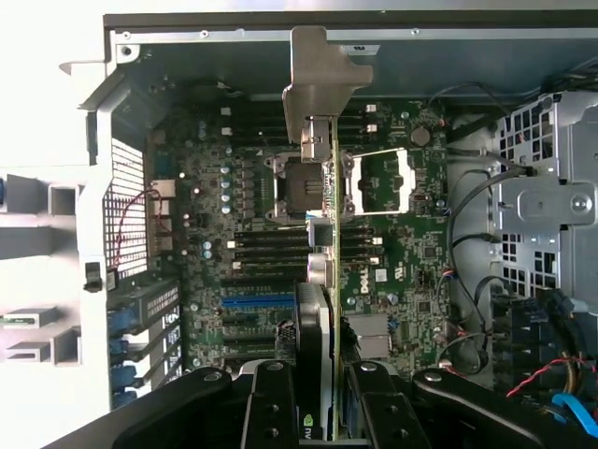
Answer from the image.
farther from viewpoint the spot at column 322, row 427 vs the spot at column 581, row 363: The spot at column 581, row 363.
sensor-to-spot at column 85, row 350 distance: 23.3 cm.
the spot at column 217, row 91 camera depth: 34.9 cm.
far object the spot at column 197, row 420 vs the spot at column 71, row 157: The spot at column 71, row 157.
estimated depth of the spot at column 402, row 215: 38.9 cm.
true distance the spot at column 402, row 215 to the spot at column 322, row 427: 29.3 cm.
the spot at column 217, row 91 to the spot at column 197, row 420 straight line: 31.8 cm.
